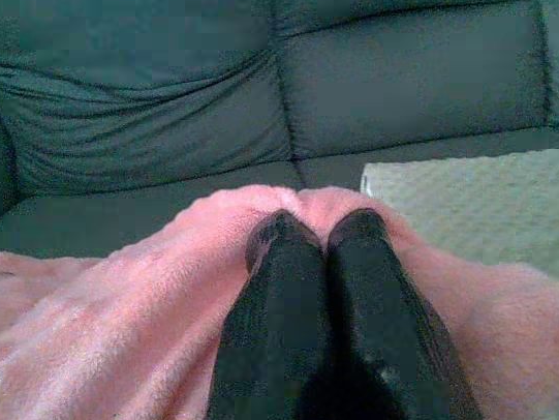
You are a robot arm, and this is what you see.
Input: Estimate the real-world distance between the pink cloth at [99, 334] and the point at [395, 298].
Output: 2.3 in
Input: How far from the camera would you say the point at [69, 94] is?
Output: 26.4 in
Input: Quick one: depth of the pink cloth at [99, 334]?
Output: 3.3 in
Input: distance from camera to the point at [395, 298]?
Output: 2.5 in
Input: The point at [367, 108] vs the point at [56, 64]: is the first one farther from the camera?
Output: Yes
